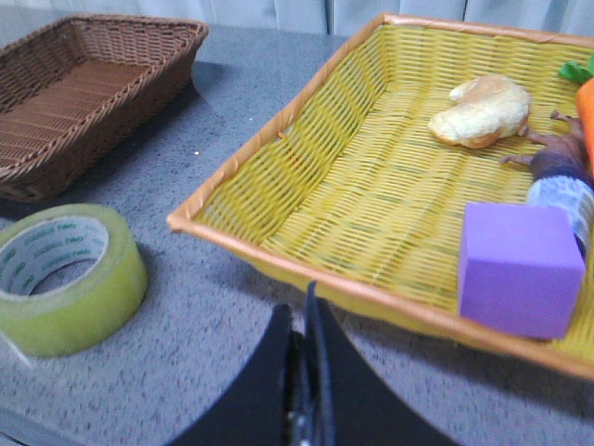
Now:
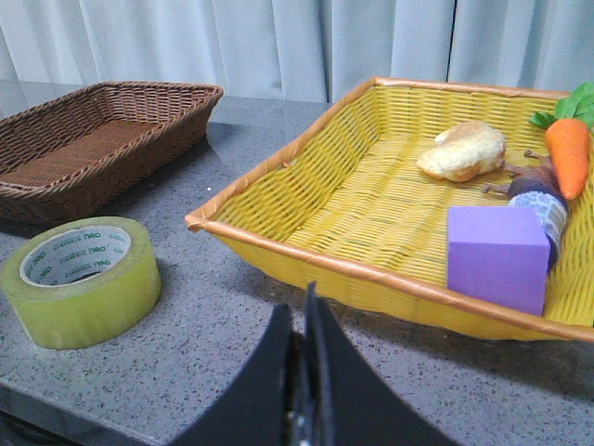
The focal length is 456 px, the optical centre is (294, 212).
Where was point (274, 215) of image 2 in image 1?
[268, 197]
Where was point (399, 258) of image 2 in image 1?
[406, 249]
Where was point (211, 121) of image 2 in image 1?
[197, 60]
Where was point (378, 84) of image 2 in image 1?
[386, 22]
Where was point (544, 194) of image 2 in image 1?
[574, 180]
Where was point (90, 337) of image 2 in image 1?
[72, 346]
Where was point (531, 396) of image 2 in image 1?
[546, 419]
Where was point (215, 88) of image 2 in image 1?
[199, 26]
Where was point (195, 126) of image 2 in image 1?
[178, 74]
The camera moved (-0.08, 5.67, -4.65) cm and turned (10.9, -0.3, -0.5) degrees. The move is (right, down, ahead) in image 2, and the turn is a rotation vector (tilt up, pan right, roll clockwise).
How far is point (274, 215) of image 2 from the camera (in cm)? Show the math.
Match in image 1: (268, 197)
Lens distortion: small
Corrected for the turn = (268, 197) rotated by (-10.9, 0.3, 0.5) degrees = (270, 284)
Shift in y = 284 − 215 = 69 px
Pixels from centre = 284 − 212 = 72 px
Depth = (focal length × move down − pixels from centre × move ahead) ÷ shift = (456 × 5.67 − 72 × (-4.65)) ÷ 69 = (2585.52 − (-334.8)) ÷ 69 = 2920.32 ÷ 69 = 42.3 cm
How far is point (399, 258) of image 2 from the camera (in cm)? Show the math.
Match in image 1: (406, 249)
Lens distortion: small
Corrected for the turn = (406, 249) rotated by (-10.9, 0.3, 0.5) degrees = (412, 340)
Shift in y = 340 − 258 = 82 px
Pixels from centre = 340 − 212 = 128 px
Depth = (focal length × move down − pixels from centre × move ahead) ÷ shift = (456 × 5.67 − 128 × (-4.65)) ÷ 82 = (2585.52 − (-595.2)) ÷ 82 = 3180.72 ÷ 82 = 38.8 cm
